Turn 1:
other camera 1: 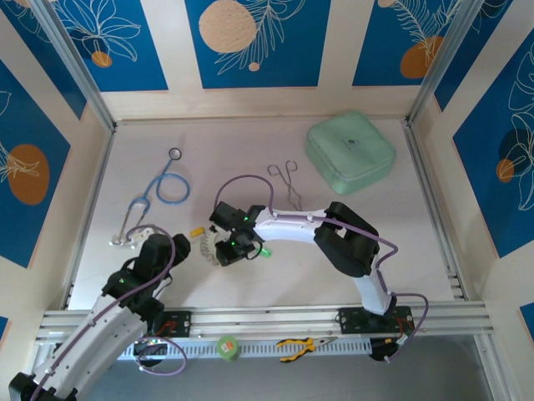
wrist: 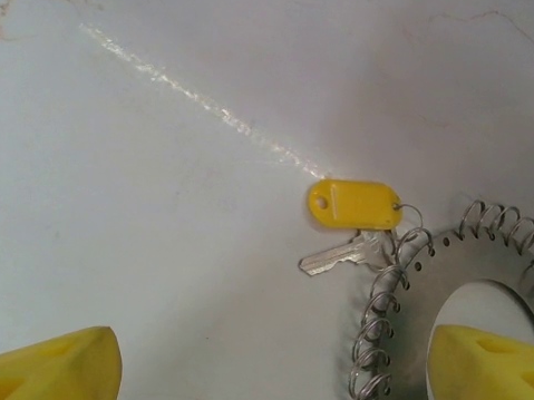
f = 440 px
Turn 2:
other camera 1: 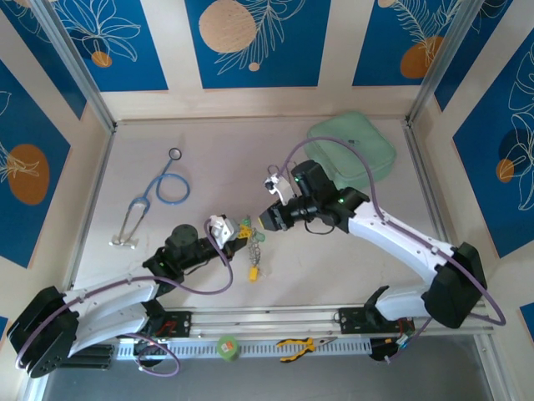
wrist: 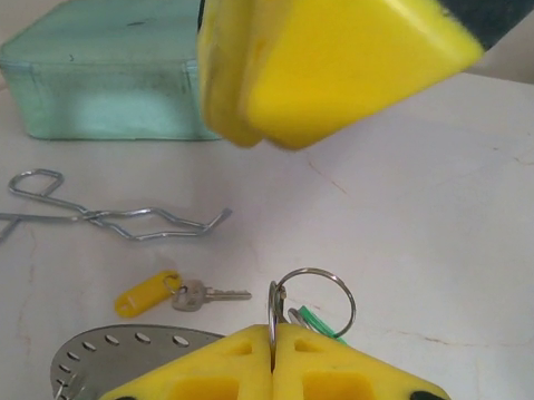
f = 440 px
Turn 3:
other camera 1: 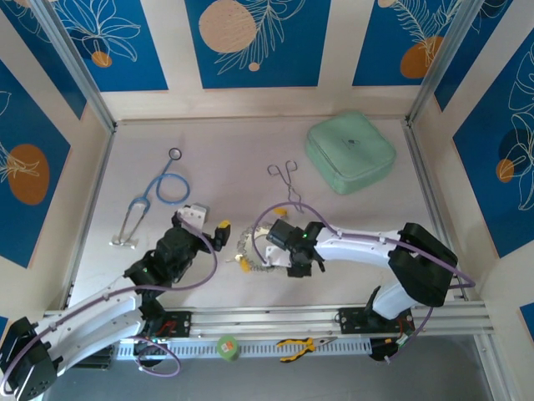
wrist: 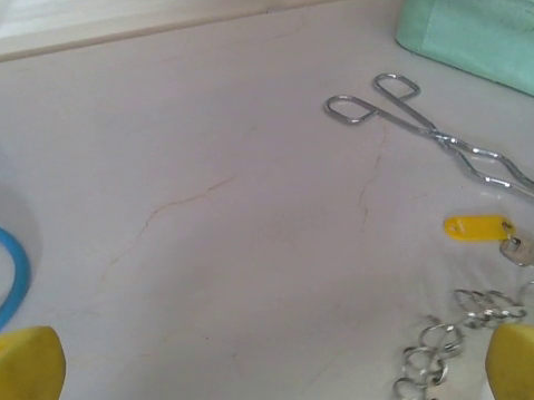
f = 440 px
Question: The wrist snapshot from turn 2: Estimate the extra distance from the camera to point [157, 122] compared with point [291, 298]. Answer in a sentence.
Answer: That's about 5.7in.

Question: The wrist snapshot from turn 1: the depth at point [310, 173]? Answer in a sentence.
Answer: The depth is 7.5in.

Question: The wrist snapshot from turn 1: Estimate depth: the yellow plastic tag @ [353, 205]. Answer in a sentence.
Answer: Its depth is about 7.6in.

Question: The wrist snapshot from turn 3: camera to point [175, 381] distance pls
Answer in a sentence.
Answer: I'd estimate 9.7in.

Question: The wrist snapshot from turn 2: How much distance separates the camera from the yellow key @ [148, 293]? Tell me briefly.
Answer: About 12.1in.

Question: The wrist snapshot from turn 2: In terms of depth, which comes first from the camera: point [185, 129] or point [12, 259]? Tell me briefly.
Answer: Point [12, 259].

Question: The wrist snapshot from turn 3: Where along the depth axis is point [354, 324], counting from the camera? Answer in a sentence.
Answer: I'd estimate 10.6in.

